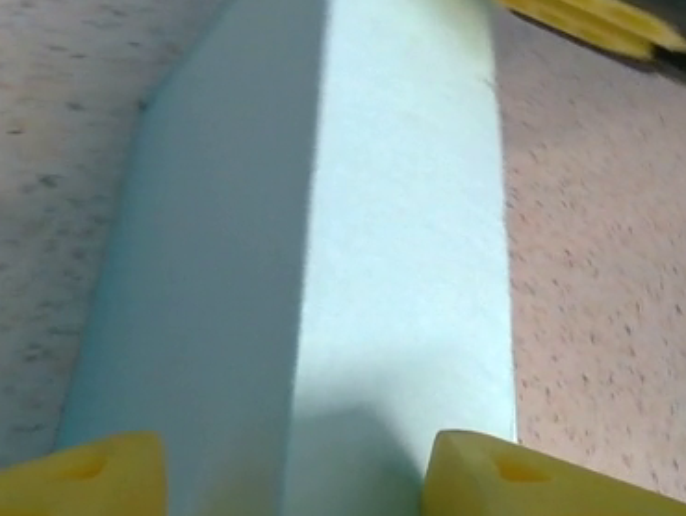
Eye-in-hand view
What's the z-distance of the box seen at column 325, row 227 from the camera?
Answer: 10.4 centimeters
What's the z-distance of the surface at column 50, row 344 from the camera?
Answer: 17.4 centimeters
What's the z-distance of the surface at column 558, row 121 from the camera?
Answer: 36.4 centimeters
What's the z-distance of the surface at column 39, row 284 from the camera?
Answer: 17.7 centimeters
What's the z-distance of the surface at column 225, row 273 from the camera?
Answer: 12.1 centimeters
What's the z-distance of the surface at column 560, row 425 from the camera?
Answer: 28.0 centimeters
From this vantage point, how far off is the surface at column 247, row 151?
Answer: 13.1 centimeters
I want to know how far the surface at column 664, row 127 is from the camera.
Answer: 43.7 centimeters
